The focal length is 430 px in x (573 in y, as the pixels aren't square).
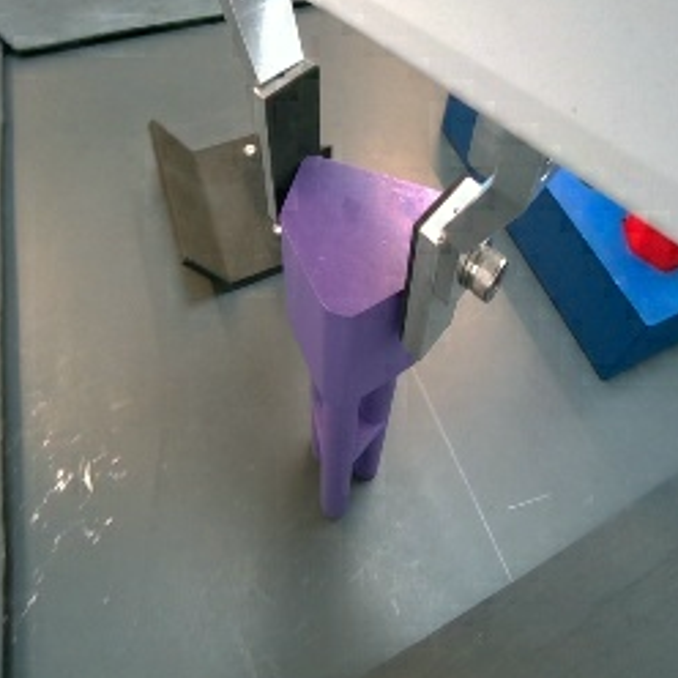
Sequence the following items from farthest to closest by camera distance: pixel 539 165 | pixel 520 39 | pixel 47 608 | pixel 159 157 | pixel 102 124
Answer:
pixel 102 124
pixel 159 157
pixel 47 608
pixel 539 165
pixel 520 39

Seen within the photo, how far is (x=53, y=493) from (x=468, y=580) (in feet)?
0.783

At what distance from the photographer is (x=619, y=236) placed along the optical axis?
0.953ft

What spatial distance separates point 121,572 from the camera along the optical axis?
0.225 m

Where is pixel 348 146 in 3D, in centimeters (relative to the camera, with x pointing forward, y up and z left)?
(39.3, 13.3, -0.9)

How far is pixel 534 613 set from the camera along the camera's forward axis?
0.207 meters

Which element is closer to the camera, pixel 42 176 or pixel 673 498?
pixel 673 498

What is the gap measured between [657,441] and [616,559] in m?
0.095

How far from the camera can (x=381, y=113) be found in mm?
418

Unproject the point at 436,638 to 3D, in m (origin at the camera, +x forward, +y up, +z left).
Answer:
(0.212, -0.113, -0.049)

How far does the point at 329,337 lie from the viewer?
0.428 ft

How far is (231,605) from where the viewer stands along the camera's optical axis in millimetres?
222

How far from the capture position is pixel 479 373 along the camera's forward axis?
0.294 m

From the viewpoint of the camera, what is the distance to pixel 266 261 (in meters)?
0.318

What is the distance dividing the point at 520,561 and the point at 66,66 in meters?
0.511

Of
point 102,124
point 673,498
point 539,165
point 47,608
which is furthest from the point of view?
point 102,124

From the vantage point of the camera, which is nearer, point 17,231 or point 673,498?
point 673,498

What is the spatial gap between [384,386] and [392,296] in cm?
7.0

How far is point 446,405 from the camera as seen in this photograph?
28.2 centimetres

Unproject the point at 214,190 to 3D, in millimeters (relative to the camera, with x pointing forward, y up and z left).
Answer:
(346, 91, 101)

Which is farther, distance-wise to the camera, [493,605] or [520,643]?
[493,605]

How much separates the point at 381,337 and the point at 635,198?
3.19 inches

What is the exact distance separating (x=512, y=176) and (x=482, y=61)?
0.026 meters
